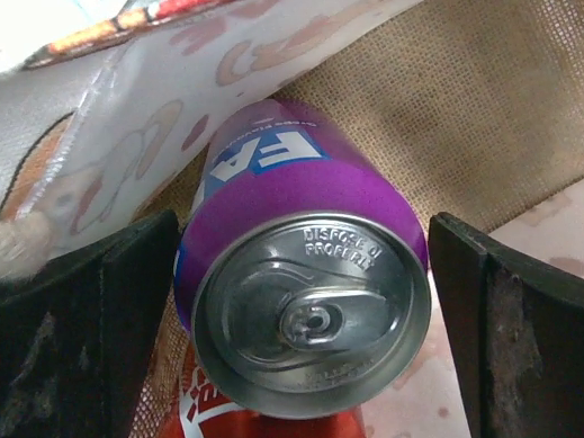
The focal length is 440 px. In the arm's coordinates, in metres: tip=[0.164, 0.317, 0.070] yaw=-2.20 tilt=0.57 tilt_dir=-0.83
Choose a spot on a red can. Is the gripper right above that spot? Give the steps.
Red can: pixel (233, 422)
Going straight down, the gripper lands at: (311, 215)
Offset right in the picture ≈ -0.027 m
Offset up in the picture ≈ -0.038 m
Picture right, in the arm's axes = (cos(yaw), sin(yaw)) = (cos(-2.20), sin(-2.20)) = (-0.589, -0.808)
Picture up, in the arm's axes = (-sin(yaw), cos(yaw)) = (0.808, -0.589)
Move = offset right × picture right + offset up × picture up = -0.027 × (-0.589, -0.808) + (-0.038) × (0.808, -0.589) = (-0.015, 0.044) m
New position = tip + move = (0.164, 0.317) + (-0.015, 0.044) = (0.149, 0.361) m
Length of the move = √((-0.015)² + 0.044²) = 0.046 m
Lined up (within 0.02 m)? 0.046 ≥ 0.02, so no
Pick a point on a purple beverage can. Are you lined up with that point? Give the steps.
Purple beverage can: pixel (306, 259)
Going straight down, the gripper lands at: (311, 215)
Offset right in the picture ≈ -0.007 m
Offset up in the picture ≈ 0.015 m, ignoring height (the point only appears below the landing spot because of the viewpoint)
Picture right, in the arm's axes = (cos(yaw), sin(yaw)) = (cos(-2.20), sin(-2.20)) = (-0.589, -0.808)
Picture up, in the arm's axes = (-sin(yaw), cos(yaw)) = (0.808, -0.589)
Move = offset right × picture right + offset up × picture up = -0.007 × (-0.589, -0.808) + 0.015 × (0.808, -0.589) = (0.016, -0.003) m
New position = tip + move = (0.164, 0.317) + (0.016, -0.003) = (0.180, 0.314) m
Length of the move = √(0.016² + (-0.003)²) = 0.016 m
Lined up (within 0.02 m)? 0.016 < 0.02, so yes
